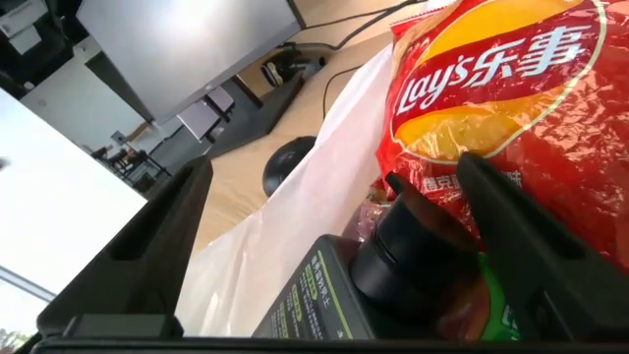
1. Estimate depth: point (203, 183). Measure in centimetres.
I'd say 11.6 cm.
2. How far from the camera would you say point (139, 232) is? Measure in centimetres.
It's roughly 8.6 cm from the lens.
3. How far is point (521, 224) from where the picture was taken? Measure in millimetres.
The depth is 83 mm.
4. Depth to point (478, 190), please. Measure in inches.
4.0 in or so.
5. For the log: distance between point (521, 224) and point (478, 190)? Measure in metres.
Around 0.020 m.
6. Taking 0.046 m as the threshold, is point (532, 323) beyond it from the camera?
yes
